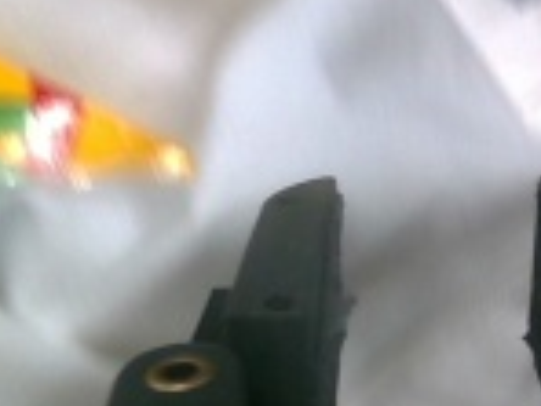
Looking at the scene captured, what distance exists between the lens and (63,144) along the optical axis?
17.5 cm

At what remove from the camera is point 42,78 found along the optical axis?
18.2 cm

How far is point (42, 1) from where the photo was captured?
191 mm

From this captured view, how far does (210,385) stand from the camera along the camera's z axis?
69 millimetres

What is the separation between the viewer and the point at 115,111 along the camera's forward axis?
0.617ft
